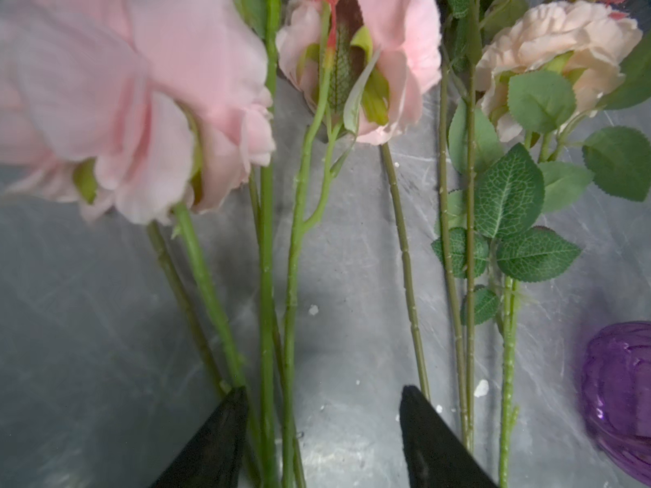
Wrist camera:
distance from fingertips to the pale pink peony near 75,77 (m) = 0.109
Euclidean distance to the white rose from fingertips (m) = 0.212
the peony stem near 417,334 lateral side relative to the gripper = right
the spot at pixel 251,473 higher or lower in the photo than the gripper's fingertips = lower
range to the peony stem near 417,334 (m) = 0.150
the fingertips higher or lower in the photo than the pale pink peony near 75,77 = lower
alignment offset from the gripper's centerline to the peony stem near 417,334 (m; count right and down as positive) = (0.051, 0.020)
